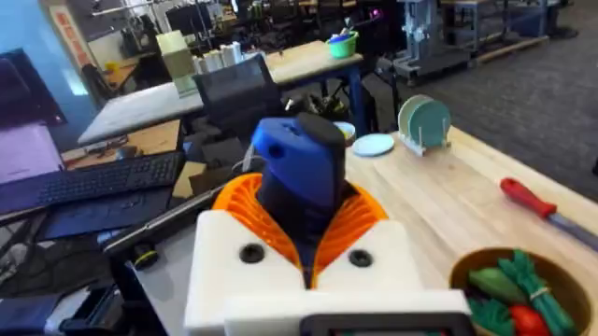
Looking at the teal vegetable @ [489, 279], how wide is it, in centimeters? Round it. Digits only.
3
